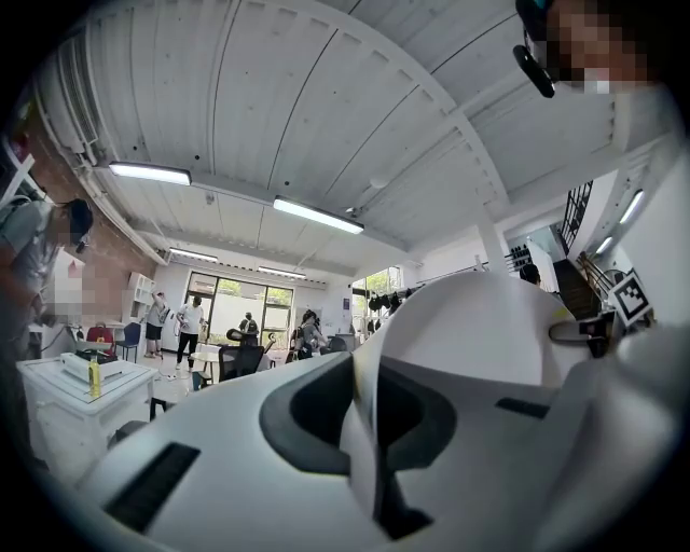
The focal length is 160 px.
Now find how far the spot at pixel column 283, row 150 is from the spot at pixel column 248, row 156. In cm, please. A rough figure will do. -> 41
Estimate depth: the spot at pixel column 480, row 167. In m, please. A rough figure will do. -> 1.38
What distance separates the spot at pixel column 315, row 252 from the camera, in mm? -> 3577
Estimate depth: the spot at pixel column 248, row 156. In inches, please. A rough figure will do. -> 54
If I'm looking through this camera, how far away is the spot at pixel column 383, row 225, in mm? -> 2632
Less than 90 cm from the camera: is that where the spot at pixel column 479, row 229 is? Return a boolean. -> false
